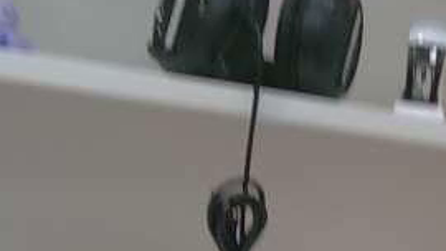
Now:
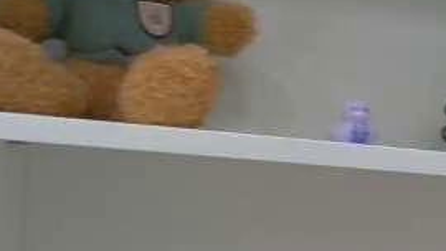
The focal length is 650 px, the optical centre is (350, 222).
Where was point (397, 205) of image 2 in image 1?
[121, 139]
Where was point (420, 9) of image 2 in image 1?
out of view
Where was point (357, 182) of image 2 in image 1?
[73, 109]
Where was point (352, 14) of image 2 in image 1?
out of view
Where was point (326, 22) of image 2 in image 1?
out of view
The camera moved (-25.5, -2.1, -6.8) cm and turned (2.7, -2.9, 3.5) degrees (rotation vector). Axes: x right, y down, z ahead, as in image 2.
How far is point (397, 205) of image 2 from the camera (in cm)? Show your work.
Same point in image 1: (121, 139)
Lens distortion: small
With the camera's turn undone = (121, 139) rotated by (-2.7, 2.9, -3.5) degrees = (155, 184)
Parallax in x = 155 - 397 = -242 px
Pixels from centre = 155 - 350 = -195 px
Depth = (focal length * move right - pixels from centre * move ahead) / parallax = (650 * (-25.5) - (-195) * (-6.8)) / (-242) = (-16575 - 1326) / (-242) = -17901 / (-242) = 74.0 cm
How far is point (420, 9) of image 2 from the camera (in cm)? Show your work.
Same point in image 1: out of view, so can't triangulate
Estimated depth ≈ 72.8 cm
